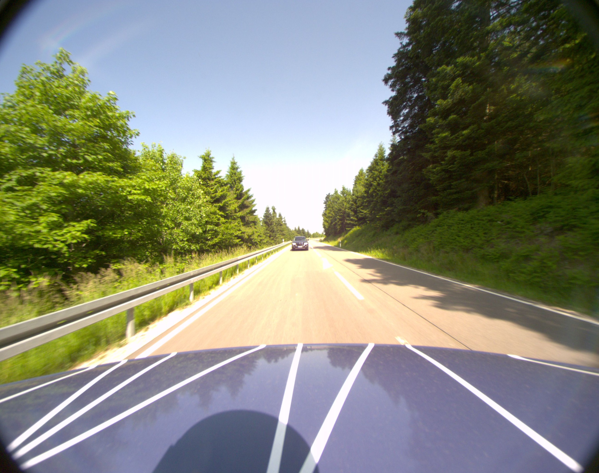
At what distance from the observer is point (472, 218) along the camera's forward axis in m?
11.2

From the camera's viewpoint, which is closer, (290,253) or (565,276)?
(565,276)

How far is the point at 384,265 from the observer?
38.3 feet

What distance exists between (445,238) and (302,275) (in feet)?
27.5

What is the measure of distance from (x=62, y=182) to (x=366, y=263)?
1292 centimetres

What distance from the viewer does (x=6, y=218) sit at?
576 centimetres

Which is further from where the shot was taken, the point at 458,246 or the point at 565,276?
the point at 458,246

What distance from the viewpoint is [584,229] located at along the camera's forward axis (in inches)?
259

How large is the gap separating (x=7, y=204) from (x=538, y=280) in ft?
55.0

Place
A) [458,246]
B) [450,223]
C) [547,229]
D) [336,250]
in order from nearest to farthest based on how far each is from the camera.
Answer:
1. [547,229]
2. [458,246]
3. [450,223]
4. [336,250]

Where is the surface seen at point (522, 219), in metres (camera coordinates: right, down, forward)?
(9.03, -0.79, 8.57)

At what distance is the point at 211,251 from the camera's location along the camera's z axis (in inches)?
856

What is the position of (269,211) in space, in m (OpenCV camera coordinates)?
(-9.88, -8.55, 66.95)

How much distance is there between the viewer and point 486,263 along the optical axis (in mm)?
8667

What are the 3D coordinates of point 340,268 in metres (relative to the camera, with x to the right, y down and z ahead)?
(2.04, 1.49, 10.66)

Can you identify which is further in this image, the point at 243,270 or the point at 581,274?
the point at 243,270

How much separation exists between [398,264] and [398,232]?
11324mm

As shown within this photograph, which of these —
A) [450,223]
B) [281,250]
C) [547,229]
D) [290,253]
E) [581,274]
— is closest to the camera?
[581,274]

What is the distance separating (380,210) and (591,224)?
77.5ft

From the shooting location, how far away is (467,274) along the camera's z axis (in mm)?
8361

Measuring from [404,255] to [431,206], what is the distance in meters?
6.69

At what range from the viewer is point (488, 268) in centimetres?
837

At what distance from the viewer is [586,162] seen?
7.45 m
